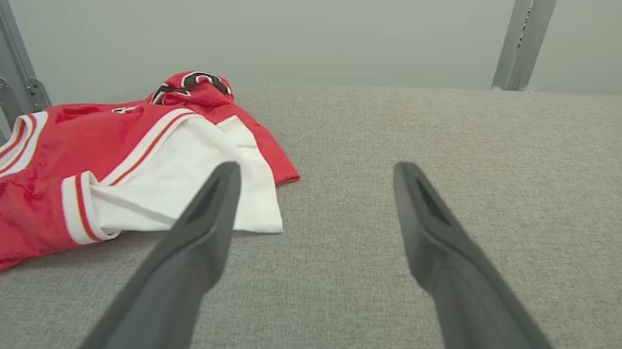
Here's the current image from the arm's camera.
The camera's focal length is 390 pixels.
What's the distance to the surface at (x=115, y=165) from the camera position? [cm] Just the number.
27.4
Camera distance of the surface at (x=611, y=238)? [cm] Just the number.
25.5
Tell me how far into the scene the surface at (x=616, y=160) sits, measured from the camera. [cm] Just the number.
32.6
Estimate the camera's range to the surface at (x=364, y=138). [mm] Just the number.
352
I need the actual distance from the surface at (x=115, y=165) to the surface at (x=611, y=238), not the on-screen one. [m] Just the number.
0.345
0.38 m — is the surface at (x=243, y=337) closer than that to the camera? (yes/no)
yes
